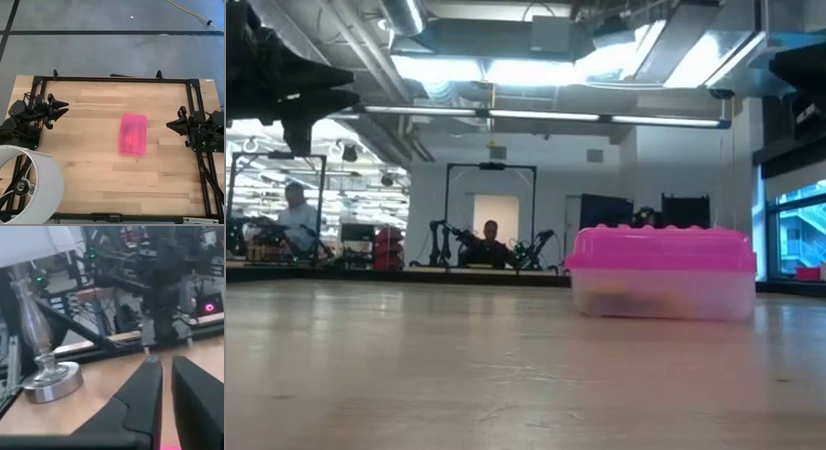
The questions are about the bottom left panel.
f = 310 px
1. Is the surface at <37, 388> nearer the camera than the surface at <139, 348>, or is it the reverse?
the surface at <37, 388>
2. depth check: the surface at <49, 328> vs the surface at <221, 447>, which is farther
the surface at <49, 328>
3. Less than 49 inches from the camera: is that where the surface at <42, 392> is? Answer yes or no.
yes
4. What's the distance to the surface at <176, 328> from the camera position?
roughly 29.4 inches
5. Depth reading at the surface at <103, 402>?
roughly 22.9 inches
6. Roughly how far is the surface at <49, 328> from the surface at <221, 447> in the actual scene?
roughly 24.4 inches
